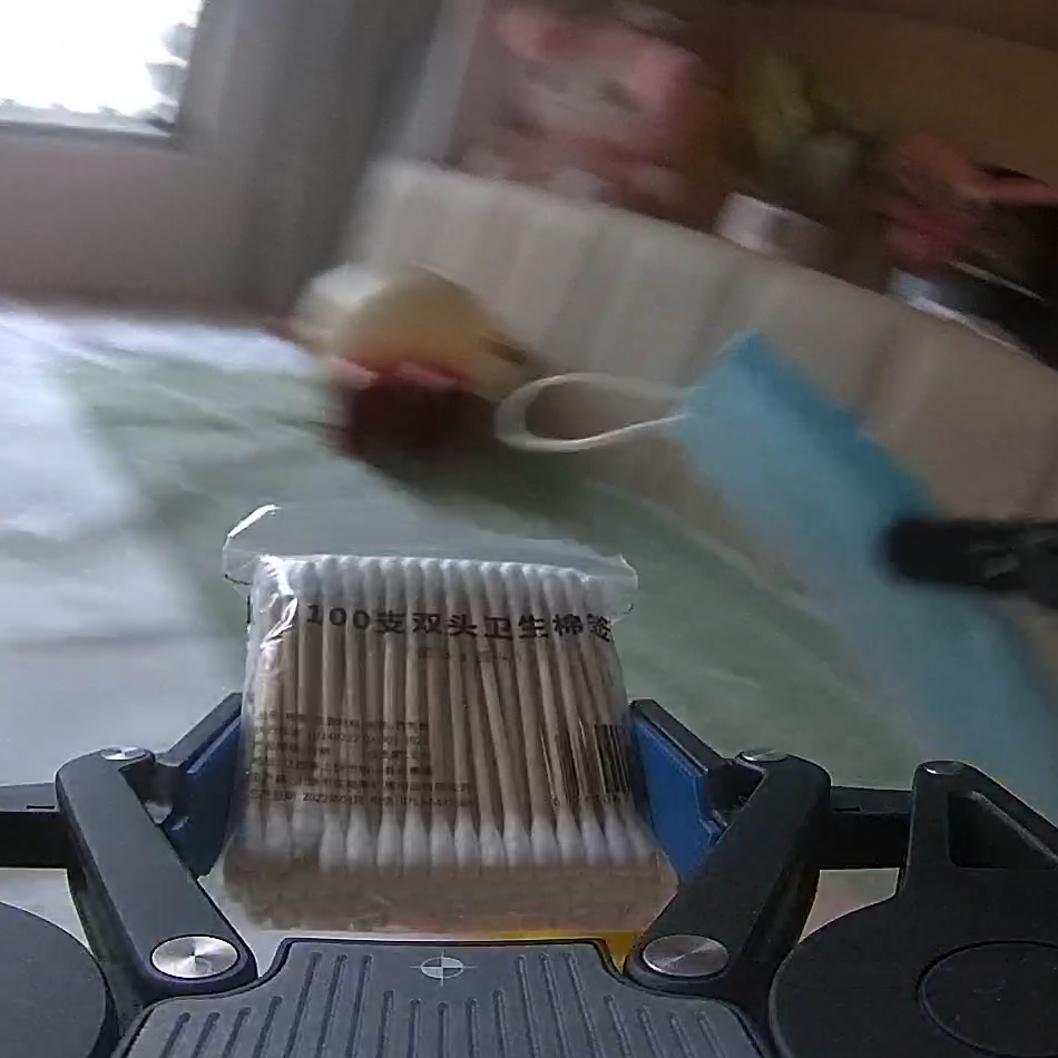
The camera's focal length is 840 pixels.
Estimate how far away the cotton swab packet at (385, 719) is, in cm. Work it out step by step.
True size ≈ 6.1 cm
Edge pixels: (241, 716), (624, 724)
Apparent size = √((624 − 241)² + (724 − 716)²) = 383 px
Depth = focal length × true size ÷ apparent size = 840 × 6.1 ÷ 383 = 13.4 cm
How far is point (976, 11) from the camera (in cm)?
94.0
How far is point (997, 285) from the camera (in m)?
0.740
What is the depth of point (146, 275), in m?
1.943
